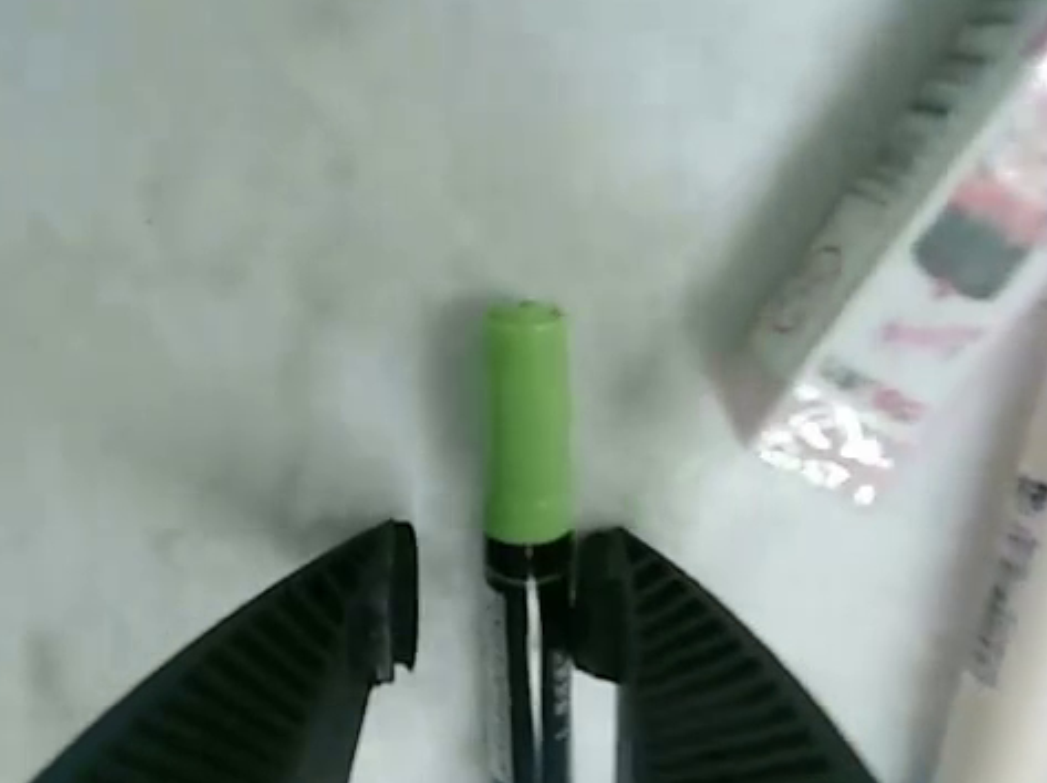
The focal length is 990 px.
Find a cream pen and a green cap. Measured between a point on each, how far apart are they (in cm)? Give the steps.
Cream pen: pixel (1028, 602), depth ≈ 12.8 cm
Green cap: pixel (523, 421), depth ≈ 12.2 cm
Gap across the image ≈ 6.9 cm
Depth gap = 12.8 - 12.2 = 0.6 cm
Total distance = √(gap across the image² + depth gap²) = √(6.9² + 0.6²) = 6.9 cm
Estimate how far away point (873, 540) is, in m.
0.133
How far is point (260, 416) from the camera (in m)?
0.127
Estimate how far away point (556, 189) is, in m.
0.115
